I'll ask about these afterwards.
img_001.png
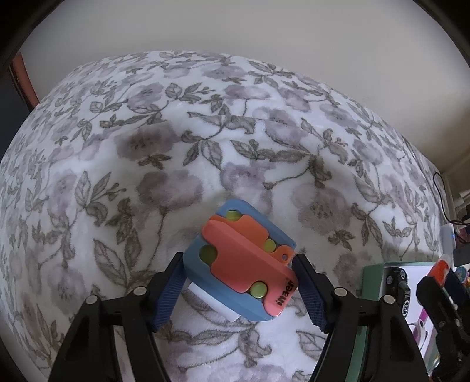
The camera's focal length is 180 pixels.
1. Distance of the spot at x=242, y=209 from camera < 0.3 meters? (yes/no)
Yes
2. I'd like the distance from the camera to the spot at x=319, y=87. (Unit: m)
I'd estimate 0.269 meters.
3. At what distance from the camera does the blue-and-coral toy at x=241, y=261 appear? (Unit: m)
I'd say 0.102 meters.
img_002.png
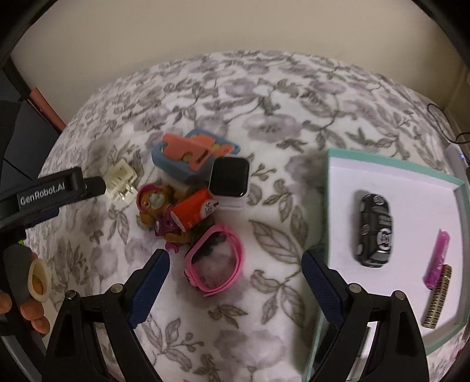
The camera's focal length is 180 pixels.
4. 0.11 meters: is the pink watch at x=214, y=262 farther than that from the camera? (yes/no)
Yes
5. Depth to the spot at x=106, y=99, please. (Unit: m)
Close to 0.399 meters.
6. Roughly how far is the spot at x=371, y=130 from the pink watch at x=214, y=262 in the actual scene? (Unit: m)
roughly 0.268 meters
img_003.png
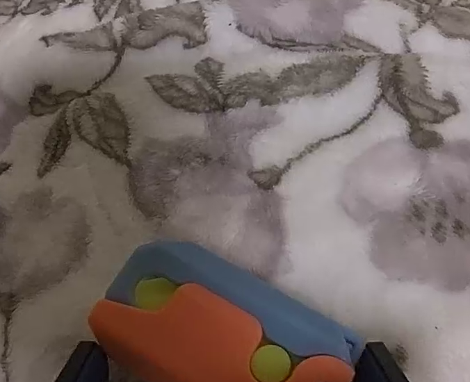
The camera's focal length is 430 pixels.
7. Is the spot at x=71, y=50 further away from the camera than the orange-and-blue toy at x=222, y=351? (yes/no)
Yes
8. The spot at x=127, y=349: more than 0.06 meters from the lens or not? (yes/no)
Yes
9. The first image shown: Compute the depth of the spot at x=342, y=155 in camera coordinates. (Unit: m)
That's 0.204 meters.
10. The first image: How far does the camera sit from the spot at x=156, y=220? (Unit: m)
About 0.151 meters.
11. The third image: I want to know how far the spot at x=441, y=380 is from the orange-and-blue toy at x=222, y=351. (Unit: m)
About 0.069 meters, straight-line.
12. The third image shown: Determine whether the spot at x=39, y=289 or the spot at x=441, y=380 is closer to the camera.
The spot at x=441, y=380 is nearer the lens.
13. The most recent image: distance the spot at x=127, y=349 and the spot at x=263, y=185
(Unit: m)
The distance is about 0.069 meters.
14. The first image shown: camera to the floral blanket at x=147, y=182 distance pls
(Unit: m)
The floral blanket at x=147, y=182 sits about 0.163 meters away.
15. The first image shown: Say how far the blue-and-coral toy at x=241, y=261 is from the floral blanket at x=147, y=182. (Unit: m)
approx 0.124 meters
